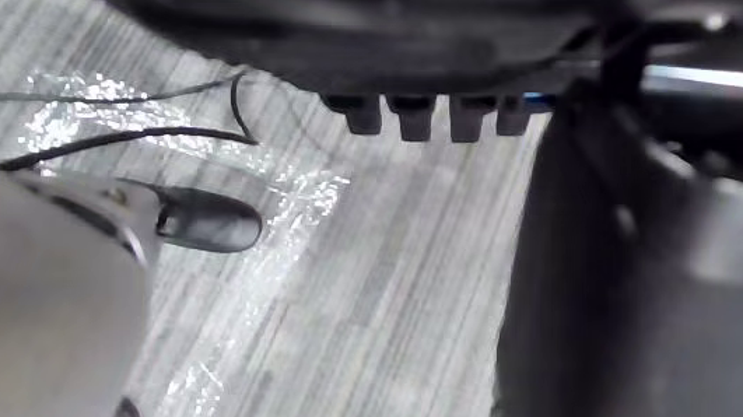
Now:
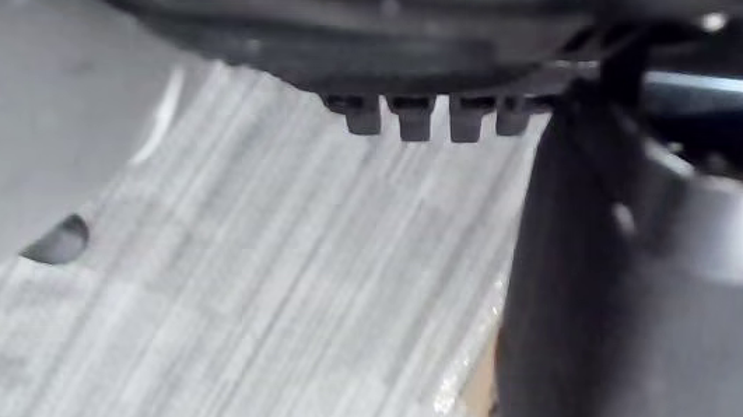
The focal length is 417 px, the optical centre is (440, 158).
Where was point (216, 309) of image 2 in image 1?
out of view
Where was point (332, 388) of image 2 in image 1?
out of view
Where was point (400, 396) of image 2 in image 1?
out of view
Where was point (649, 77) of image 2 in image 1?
moved
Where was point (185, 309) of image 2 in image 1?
out of view
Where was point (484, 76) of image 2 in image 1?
on the gripper
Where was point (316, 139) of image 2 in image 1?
hidden
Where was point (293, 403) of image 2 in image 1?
out of view
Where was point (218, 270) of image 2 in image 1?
out of view
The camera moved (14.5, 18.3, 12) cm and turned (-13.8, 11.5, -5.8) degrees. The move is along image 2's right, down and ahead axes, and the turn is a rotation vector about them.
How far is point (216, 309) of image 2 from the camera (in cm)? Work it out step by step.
Same point in image 1: out of view, so can't triangulate
Estimated depth ≈ 67.1 cm
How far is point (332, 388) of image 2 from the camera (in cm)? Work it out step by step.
Same point in image 1: out of view, so can't triangulate
Estimated depth ≈ 85.4 cm
